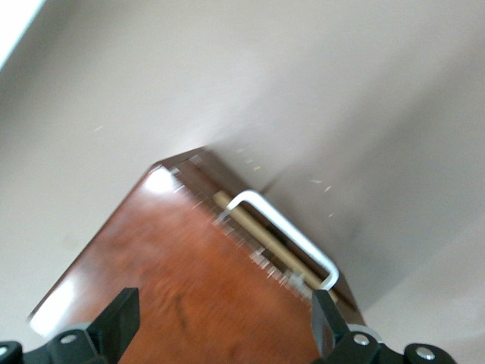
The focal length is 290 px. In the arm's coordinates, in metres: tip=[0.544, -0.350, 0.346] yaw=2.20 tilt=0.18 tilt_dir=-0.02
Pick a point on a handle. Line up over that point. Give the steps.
Handle: pixel (250, 196)
Where the gripper would land: (253, 199)
Error right in the picture ≈ -0.004 m
Error up in the picture ≈ 0.003 m
Picture right, in the arm's axes = (cos(yaw), sin(yaw)) = (cos(2.20), sin(2.20)) = (-0.589, 0.808)
Picture up, in the arm's axes = (-sin(yaw), cos(yaw)) = (-0.808, -0.589)
Move = error right × picture right + error up × picture up = -0.004 × (-0.589, 0.808) + 0.003 × (-0.808, -0.589) = (0.000, -0.005) m
Goal = tip + move = (0.544, -0.350) + (0.000, -0.005) = (0.544, -0.355) m
Length of the move = √(0.000² + (-0.005)²) = 0.005 m
Lined up before moving (within 0.02 m)? 0.005 < 0.02, so yes
